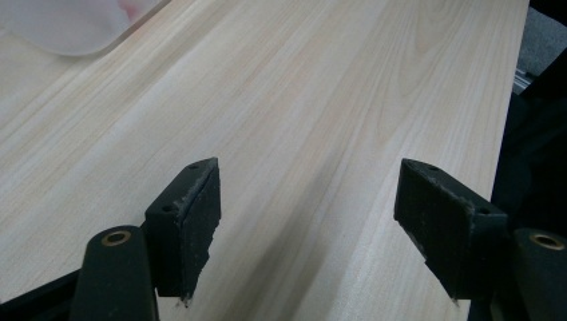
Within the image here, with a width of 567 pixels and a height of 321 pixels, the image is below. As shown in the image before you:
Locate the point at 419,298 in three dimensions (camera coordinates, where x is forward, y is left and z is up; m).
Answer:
(0.133, -0.063, -0.064)

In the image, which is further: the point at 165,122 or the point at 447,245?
the point at 165,122

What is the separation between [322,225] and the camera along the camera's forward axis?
0.455 feet

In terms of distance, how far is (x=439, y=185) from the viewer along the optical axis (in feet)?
0.231

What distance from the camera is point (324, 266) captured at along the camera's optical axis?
0.431 feet

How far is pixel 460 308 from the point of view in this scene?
0.134 meters

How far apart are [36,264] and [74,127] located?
6.0 cm

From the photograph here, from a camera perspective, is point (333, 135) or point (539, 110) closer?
point (333, 135)

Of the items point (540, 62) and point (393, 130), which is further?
point (540, 62)

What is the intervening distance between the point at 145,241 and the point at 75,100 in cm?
11.6

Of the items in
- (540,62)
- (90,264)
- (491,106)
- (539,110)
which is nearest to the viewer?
(90,264)

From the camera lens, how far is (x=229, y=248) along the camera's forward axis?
0.127m

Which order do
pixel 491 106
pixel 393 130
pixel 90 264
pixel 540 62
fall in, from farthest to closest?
pixel 540 62 → pixel 491 106 → pixel 393 130 → pixel 90 264

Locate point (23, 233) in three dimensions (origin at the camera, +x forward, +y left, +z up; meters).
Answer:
(0.115, 0.104, -0.029)

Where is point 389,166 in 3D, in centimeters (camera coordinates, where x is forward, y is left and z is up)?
(15.8, -5.8, -0.3)

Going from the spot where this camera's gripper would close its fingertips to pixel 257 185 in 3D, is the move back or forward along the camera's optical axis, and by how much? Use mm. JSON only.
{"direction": "forward", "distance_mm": 27}

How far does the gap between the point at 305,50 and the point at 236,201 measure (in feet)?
0.340

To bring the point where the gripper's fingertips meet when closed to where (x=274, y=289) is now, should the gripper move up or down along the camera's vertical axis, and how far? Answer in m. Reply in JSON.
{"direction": "down", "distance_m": 0.048}

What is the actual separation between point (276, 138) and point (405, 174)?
0.081 meters

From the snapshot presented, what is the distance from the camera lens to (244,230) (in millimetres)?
131

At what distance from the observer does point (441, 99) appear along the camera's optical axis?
0.605ft

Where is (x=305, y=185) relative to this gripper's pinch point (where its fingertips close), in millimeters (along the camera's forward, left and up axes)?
(32, -1, -5)

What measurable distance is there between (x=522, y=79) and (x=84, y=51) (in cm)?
148.7

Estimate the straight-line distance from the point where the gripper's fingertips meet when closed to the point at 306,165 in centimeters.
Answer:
3.6

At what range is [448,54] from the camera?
202 mm

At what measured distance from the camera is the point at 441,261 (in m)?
0.075

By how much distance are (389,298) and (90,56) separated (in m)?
0.190
